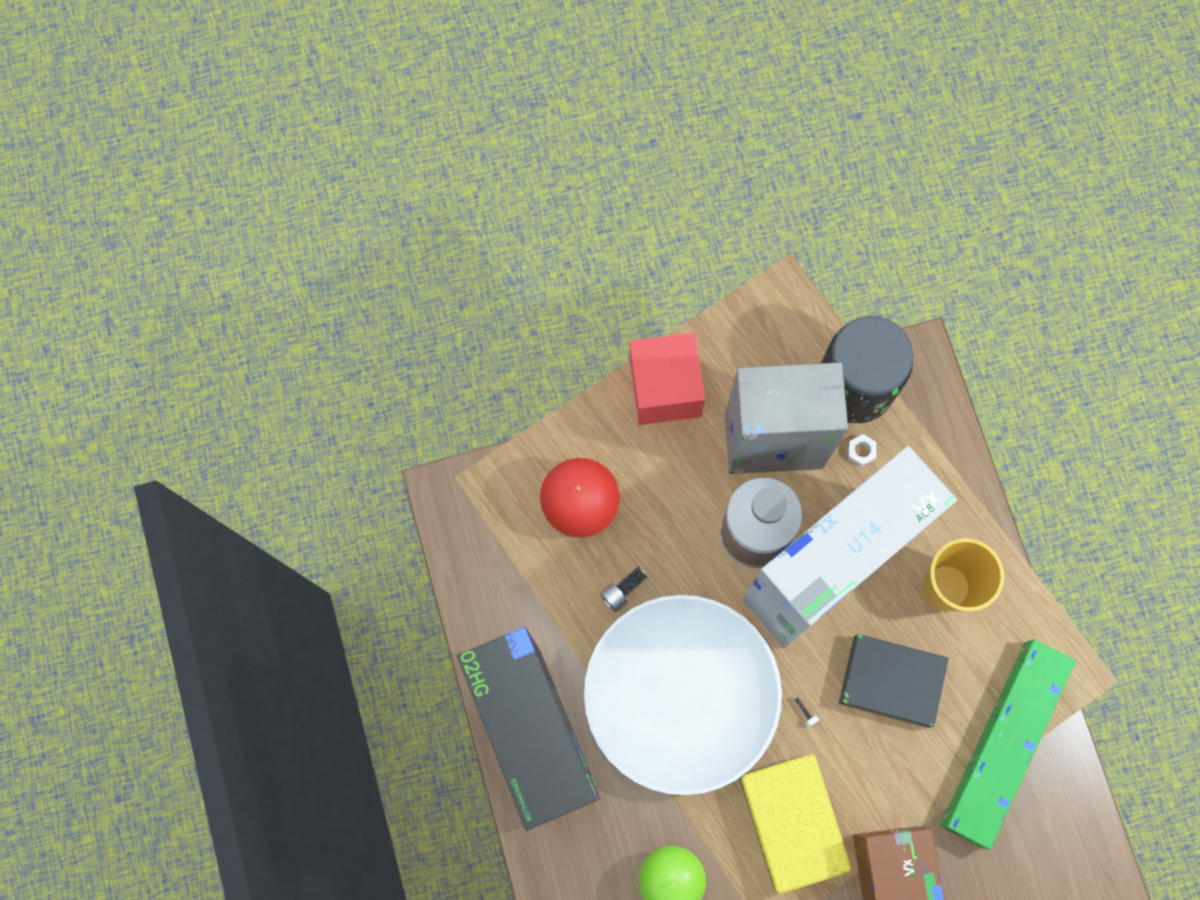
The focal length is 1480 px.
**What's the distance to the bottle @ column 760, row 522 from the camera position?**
1.3 meters

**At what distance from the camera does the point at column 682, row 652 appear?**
1.4 meters

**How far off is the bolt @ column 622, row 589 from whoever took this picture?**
1.4 meters

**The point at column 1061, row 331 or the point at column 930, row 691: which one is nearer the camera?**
The point at column 930, row 691

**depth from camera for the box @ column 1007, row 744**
1.3 meters

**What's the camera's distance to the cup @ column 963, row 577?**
1.4 meters

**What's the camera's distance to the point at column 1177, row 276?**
2.1 meters

